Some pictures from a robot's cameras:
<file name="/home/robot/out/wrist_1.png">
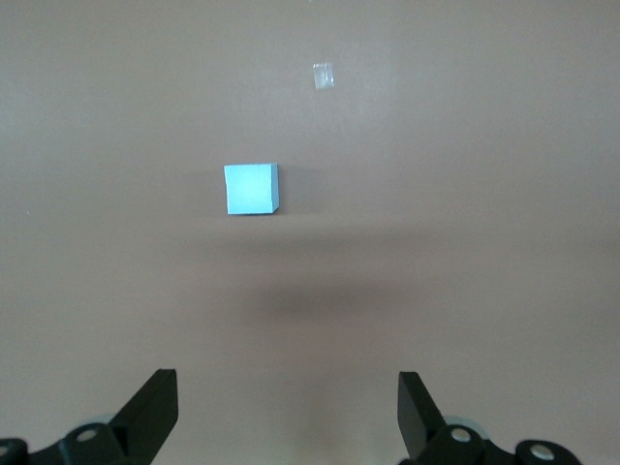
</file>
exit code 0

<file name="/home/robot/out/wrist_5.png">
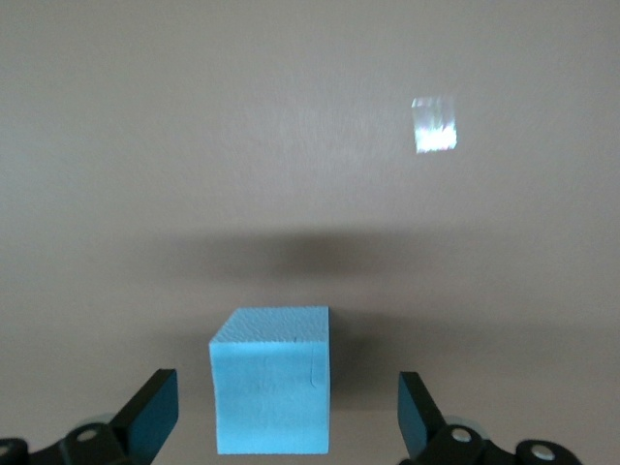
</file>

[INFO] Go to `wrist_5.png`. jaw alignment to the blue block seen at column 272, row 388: left: 10 mm, down: 18 mm
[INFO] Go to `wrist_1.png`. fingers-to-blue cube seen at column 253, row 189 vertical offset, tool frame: up: 95 mm
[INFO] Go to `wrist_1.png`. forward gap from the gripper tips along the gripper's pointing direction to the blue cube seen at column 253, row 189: 327 mm
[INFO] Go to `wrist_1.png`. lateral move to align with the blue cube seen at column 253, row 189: left: 67 mm
